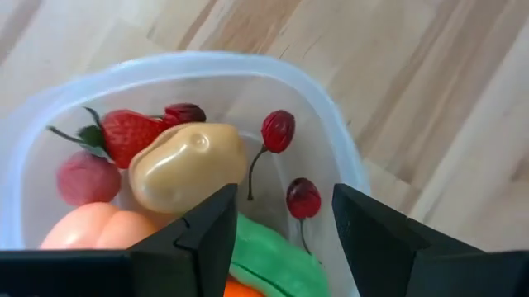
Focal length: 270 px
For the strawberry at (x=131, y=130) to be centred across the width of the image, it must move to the right.
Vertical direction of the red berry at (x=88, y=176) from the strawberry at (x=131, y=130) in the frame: down
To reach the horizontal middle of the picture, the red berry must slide right.
